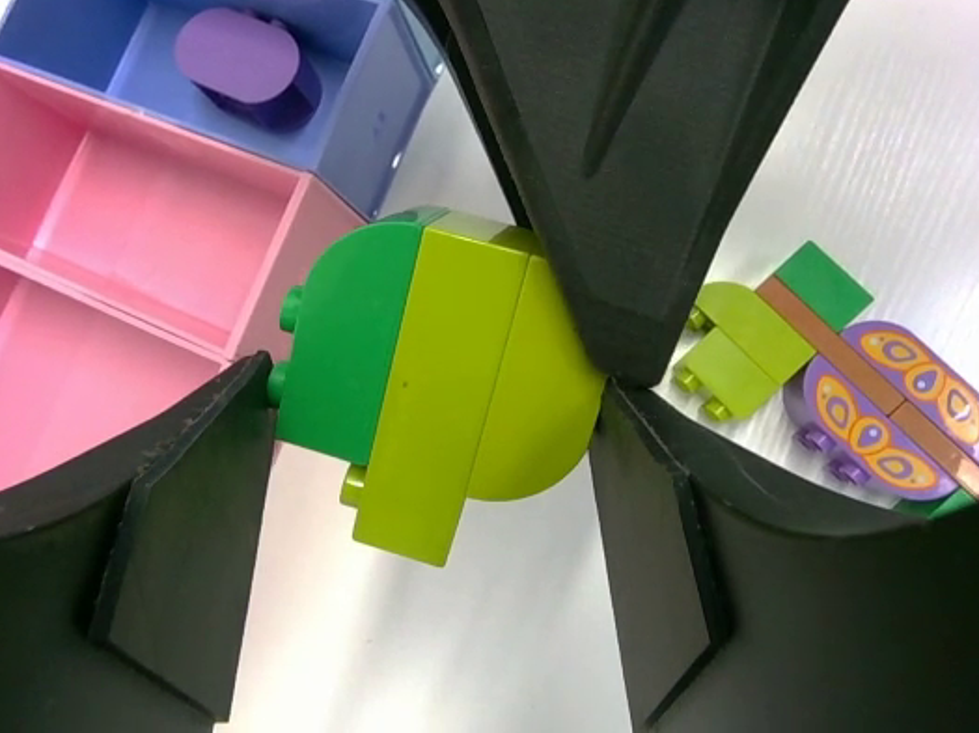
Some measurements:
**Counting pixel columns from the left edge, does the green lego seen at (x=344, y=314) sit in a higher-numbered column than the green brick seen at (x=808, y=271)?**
no

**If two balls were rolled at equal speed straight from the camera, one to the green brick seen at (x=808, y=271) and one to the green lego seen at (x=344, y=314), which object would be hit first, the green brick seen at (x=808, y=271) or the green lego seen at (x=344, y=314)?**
the green lego

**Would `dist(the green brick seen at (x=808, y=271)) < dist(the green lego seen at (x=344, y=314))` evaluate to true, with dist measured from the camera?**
no

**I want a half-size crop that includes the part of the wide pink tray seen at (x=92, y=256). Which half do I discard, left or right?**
right

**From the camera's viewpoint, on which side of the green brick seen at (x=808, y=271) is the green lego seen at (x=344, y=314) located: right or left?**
left

